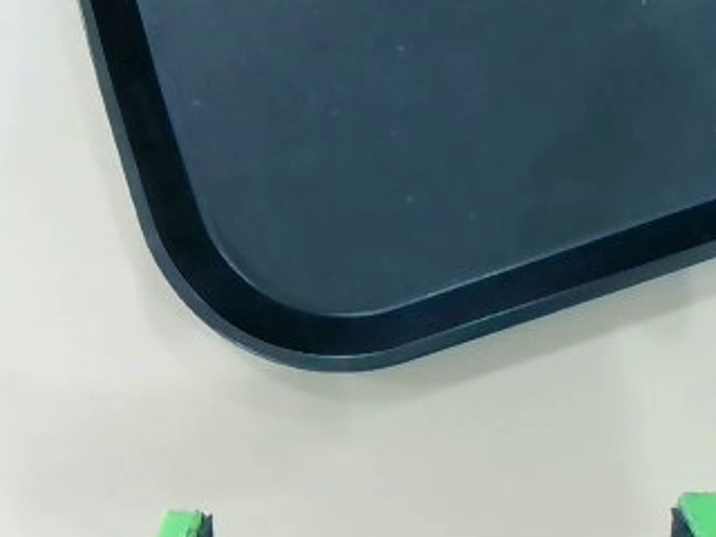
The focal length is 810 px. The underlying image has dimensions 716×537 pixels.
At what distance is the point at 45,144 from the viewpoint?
24.5 centimetres

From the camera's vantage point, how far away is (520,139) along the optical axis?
0.718 ft

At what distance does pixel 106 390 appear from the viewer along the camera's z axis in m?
0.245

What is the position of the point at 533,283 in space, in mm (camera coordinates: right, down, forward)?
(47, 4, 215)

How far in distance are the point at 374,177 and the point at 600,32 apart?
0.249 feet

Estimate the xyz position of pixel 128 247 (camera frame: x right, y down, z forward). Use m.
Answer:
(-0.070, -0.007, 0.242)

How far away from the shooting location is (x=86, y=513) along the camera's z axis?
0.815 ft

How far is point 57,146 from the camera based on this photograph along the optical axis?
9.62 inches

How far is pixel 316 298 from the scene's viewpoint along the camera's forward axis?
0.230m

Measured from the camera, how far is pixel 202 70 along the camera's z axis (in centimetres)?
23.3

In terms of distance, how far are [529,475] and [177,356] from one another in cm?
11.0

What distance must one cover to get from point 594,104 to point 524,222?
3.9 cm

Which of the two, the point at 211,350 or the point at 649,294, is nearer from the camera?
the point at 649,294

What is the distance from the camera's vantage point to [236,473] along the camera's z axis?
0.239 m

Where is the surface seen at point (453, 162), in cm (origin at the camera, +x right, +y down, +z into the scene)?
(2.6, -3.0, 22.2)

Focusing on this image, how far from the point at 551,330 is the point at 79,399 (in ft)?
0.484

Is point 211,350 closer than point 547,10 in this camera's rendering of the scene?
No

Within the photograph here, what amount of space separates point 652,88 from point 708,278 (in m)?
0.056

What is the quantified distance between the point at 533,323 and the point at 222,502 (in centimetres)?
10.9

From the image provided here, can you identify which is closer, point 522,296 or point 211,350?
point 522,296

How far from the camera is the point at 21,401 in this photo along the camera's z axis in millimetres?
250
